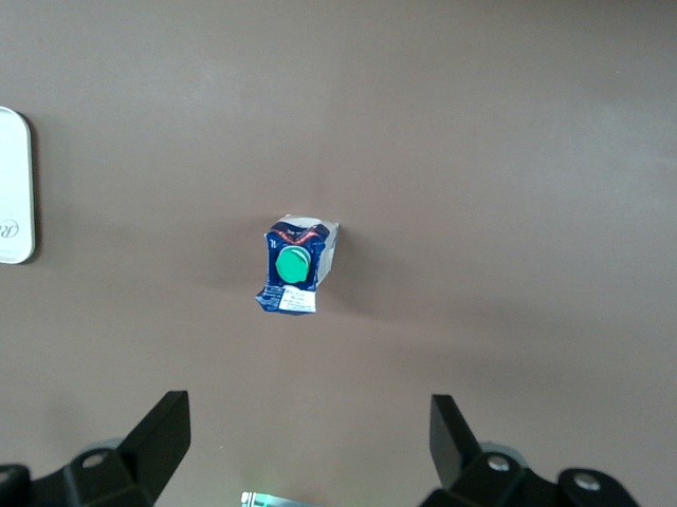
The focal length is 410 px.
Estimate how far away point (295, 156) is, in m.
0.562
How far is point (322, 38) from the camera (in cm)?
53.0
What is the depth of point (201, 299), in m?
0.611
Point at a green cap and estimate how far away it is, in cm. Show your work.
Location: (292, 263)
Endpoints: (293, 246), (293, 283)
Span in pixels = 283 - 246 = 37 px
Physical span ~ 3.5 cm
Depth = focal length * physical span / span in pixels = 410 * 3.5 / 37 = 38.8 cm
